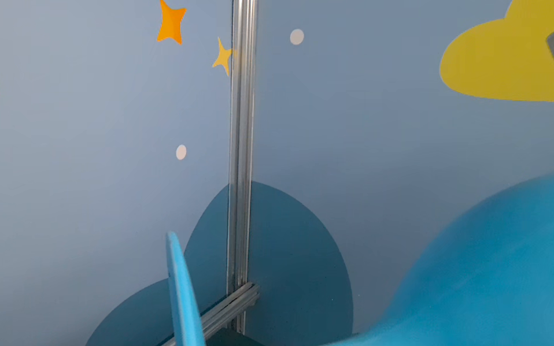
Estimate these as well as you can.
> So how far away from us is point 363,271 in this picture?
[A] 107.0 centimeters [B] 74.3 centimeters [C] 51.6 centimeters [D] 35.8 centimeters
B
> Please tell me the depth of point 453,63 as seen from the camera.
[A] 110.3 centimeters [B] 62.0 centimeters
B
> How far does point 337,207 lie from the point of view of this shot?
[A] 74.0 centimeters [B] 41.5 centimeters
A
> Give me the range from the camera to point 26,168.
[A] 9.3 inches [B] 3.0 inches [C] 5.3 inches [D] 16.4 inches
D
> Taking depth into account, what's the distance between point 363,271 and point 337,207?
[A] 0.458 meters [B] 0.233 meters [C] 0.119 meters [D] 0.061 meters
C
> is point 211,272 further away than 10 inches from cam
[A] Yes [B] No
A
